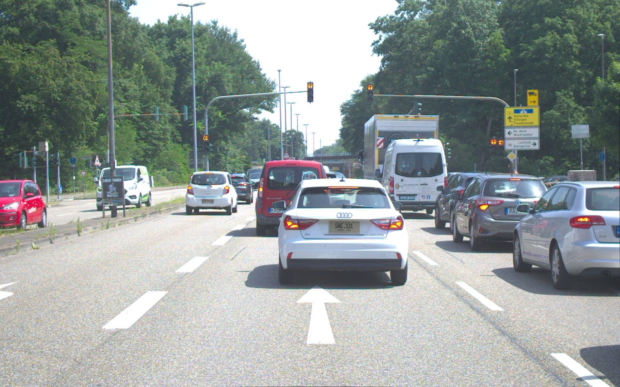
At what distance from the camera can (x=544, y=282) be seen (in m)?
15.2

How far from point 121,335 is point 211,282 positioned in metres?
4.62

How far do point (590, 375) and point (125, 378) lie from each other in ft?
11.4

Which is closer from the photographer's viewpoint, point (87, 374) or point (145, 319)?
point (87, 374)

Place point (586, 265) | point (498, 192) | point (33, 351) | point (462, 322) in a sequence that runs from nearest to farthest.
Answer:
point (33, 351) < point (462, 322) < point (586, 265) < point (498, 192)

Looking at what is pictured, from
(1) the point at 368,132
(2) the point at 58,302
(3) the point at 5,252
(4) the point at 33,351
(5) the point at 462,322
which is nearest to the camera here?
(4) the point at 33,351

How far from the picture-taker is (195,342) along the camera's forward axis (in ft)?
31.7

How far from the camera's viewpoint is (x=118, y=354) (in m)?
8.96

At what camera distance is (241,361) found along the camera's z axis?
8816 mm

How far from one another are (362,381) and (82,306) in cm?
510

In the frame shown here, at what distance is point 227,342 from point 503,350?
243 cm

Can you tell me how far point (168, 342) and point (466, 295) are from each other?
4.84m

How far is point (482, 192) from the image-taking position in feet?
73.0

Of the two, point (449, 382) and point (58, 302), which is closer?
point (449, 382)

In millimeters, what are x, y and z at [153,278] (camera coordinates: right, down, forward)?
(-2142, 1233, 15345)

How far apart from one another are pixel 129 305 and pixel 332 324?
2629 mm

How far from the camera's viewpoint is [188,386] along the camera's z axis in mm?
7716

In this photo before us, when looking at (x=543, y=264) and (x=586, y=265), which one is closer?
(x=586, y=265)

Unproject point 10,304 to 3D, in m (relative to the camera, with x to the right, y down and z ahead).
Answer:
(-3.29, 1.27, 12.25)

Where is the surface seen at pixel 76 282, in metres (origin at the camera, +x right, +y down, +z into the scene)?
(-3.06, 1.22, 14.64)

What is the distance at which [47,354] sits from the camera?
9055 millimetres

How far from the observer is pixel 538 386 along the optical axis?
25.6 ft

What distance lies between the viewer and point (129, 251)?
20488 mm
